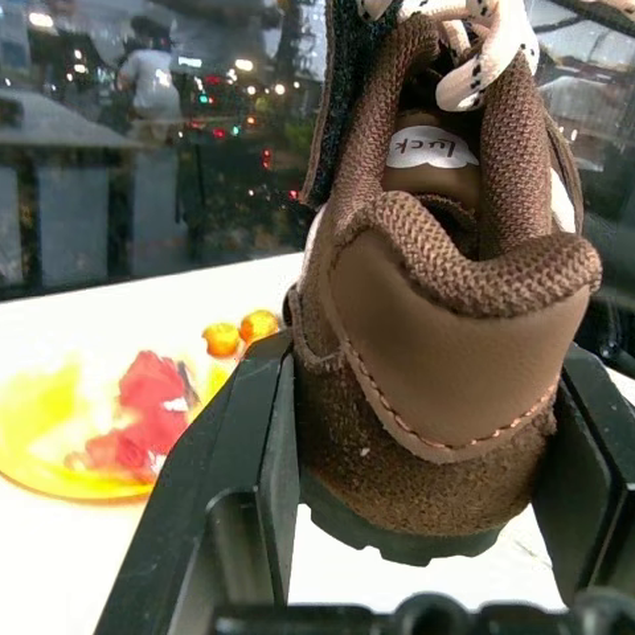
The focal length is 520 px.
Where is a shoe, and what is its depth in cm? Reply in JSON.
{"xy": [437, 303], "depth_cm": 5.9}
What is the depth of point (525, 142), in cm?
7.7
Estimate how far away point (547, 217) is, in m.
0.07
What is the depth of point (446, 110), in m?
0.08
